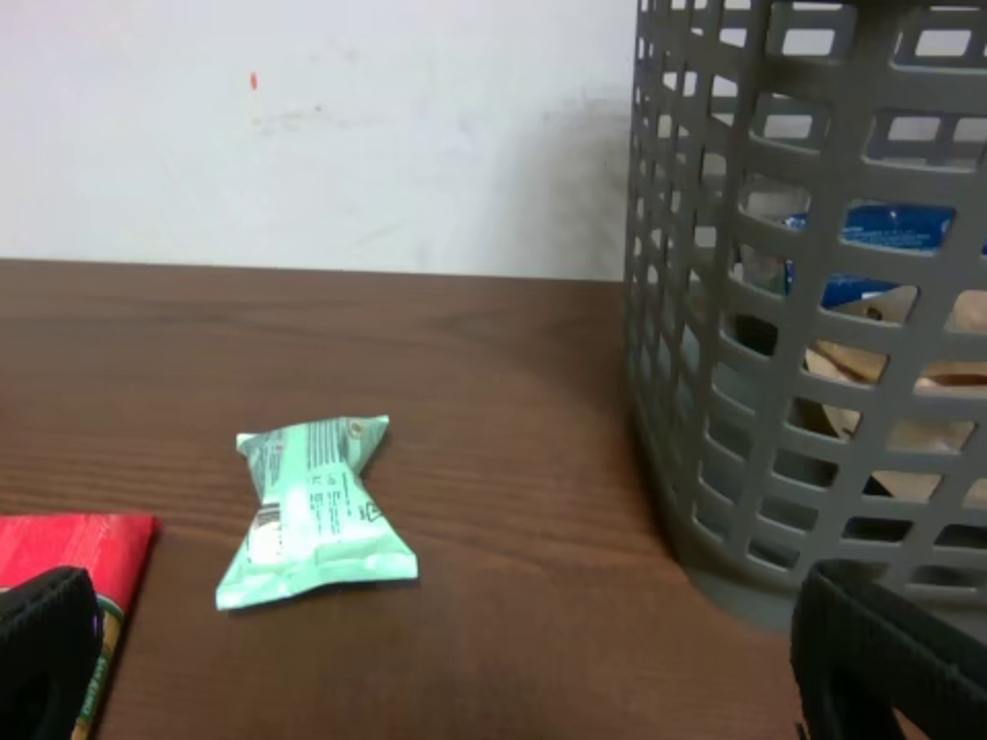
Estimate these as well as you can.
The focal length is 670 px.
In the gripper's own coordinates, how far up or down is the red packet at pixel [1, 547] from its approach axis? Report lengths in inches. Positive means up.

-5.2

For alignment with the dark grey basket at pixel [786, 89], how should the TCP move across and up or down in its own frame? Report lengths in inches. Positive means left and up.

[-4.1, +2.4]

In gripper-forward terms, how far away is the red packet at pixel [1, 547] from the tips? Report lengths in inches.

6.4

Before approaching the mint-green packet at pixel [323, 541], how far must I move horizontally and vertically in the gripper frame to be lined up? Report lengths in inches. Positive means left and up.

[+1.5, -5.0]

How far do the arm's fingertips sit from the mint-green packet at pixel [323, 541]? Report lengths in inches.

8.3

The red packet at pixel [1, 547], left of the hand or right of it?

left

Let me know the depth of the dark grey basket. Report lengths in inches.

7.2

